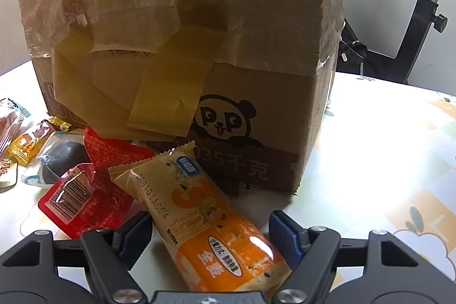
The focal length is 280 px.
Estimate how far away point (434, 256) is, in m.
0.126
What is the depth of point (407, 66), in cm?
66.9
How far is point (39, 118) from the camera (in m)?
0.296
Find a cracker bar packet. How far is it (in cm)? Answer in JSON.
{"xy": [207, 225], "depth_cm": 11.8}
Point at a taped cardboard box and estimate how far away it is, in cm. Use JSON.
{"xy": [181, 48], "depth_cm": 13.8}
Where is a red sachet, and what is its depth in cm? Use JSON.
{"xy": [84, 195], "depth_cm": 16.0}
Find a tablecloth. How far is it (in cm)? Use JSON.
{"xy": [436, 199], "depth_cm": 16.2}
